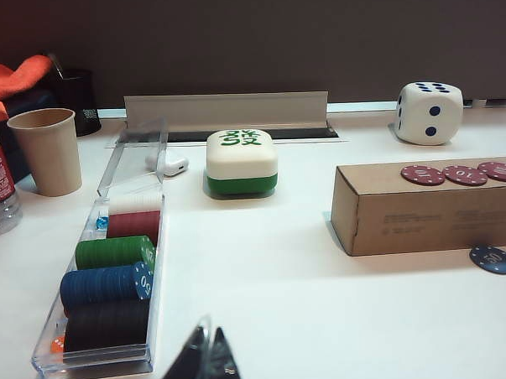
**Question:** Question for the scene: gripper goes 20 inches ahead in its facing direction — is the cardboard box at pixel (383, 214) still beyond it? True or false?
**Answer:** False.

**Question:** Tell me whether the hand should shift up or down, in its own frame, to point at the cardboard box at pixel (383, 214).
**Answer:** The gripper should go down.

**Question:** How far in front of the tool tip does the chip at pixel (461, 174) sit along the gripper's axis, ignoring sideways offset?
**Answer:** Around 26.2 centimetres to go.

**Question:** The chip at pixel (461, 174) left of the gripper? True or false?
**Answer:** False.

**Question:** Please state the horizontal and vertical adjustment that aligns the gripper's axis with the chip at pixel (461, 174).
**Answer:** Shift 21.3 centimetres right and 8.4 centimetres down.

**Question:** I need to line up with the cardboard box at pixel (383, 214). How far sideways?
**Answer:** Maybe 13.4 centimetres right.

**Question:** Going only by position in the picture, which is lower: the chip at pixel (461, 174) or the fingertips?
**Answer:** In the picture, the fingertips appear lower than the chip at pixel (461, 174).

